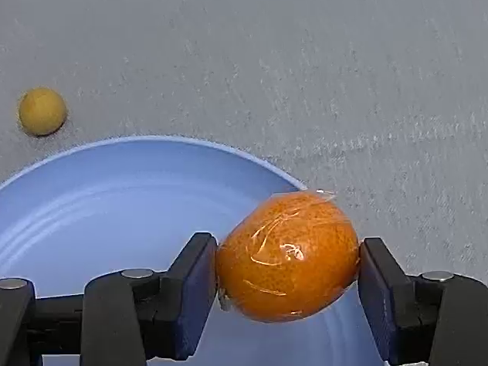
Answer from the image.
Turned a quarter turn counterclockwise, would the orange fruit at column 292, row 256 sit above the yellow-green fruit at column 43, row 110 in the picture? Yes.
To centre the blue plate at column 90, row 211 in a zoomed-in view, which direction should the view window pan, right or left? Left.
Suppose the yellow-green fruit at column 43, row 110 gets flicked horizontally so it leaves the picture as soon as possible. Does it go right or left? Left.
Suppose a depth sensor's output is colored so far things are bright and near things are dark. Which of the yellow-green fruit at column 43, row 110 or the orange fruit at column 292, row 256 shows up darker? The orange fruit.
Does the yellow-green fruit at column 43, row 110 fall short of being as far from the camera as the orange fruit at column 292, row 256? No.
